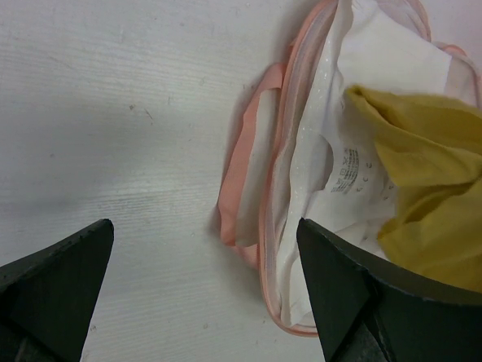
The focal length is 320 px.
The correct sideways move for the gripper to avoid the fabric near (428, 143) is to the left.
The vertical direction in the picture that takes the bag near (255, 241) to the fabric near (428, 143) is up.
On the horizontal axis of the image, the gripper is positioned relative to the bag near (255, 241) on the left.
